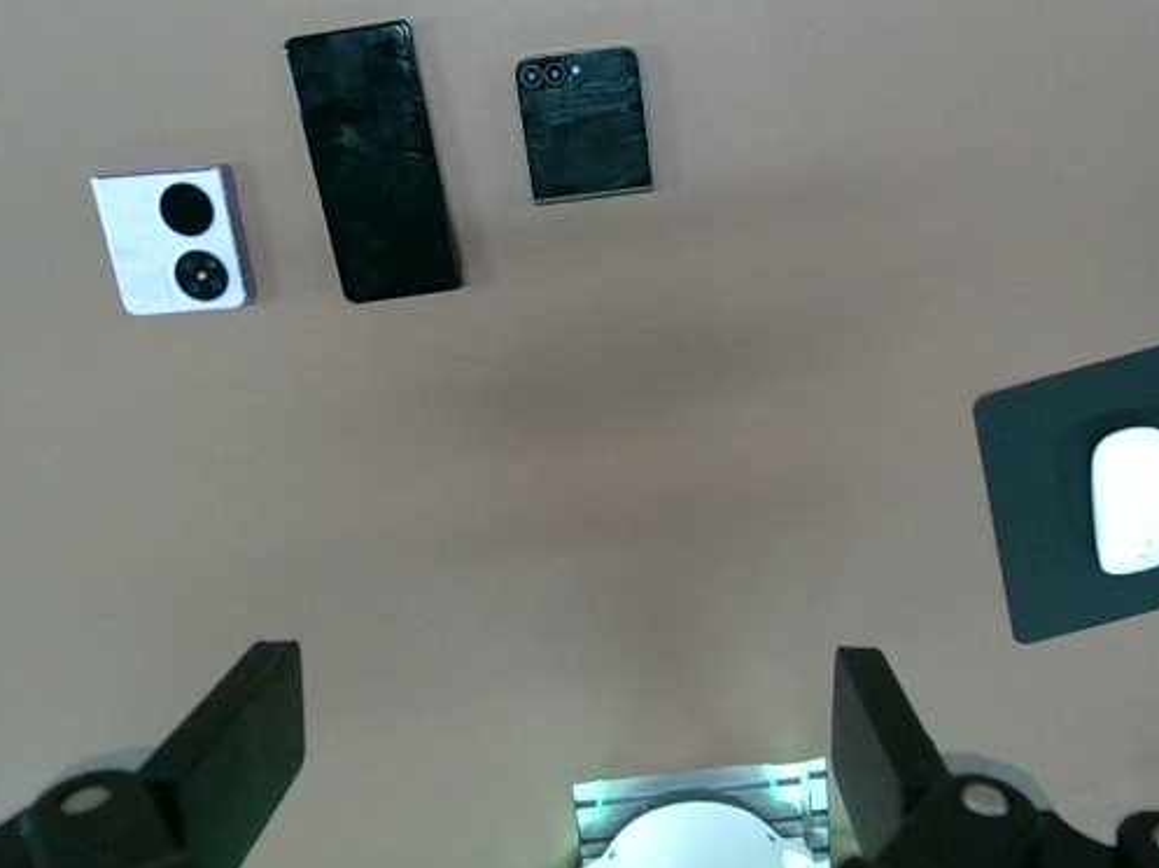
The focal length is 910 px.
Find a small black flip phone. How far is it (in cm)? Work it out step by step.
Position in the image: (584, 122)
Edge pixels: (574, 51), (594, 197)
Apparent size = √((594 - 574)² + (197 - 51)²) = 147 px
Real size ≈ 8.4 cm
Distance = focal length × real size / apparent size = 910 × 8.4 / 147 = 52.0 cm
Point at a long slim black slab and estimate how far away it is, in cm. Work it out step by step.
Position in the image: (369, 162)
Edge pixels: (346, 29), (403, 298)
Apparent size = √((403 - 346)² + (298 - 29)²) = 275 px
Real size ≈ 15.8 cm
Distance = focal length × real size / apparent size = 910 × 15.8 / 275 = 52.3 cm
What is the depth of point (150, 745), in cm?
66.4
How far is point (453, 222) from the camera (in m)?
0.546
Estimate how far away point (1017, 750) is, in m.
0.689
